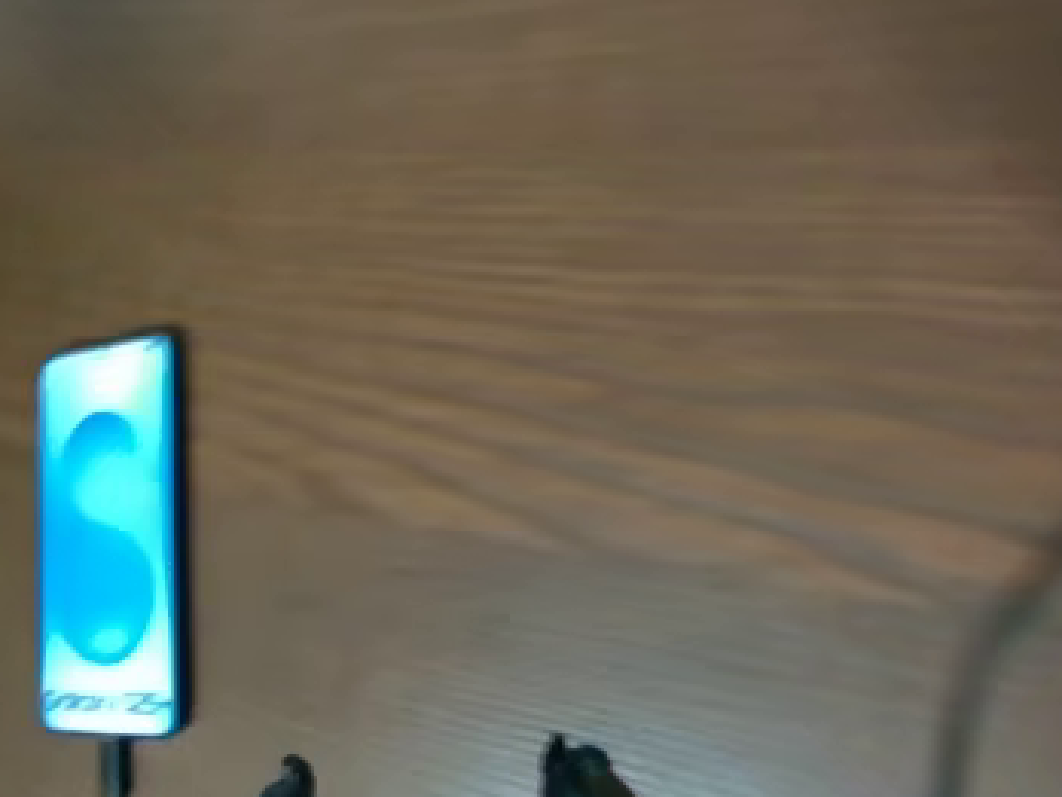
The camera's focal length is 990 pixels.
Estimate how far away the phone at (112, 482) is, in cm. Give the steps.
Actual size ≈ 15.7 cm
Endpoints: (110, 341), (116, 735)
Size in the image = √((116 - 110)² + (735 - 341)²) = 394 px
Depth = focal length · actual size / size in the image = 990 · 15.7 / 394 = 39.4 cm
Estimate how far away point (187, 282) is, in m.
0.397
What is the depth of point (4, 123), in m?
0.455
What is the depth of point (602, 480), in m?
0.311
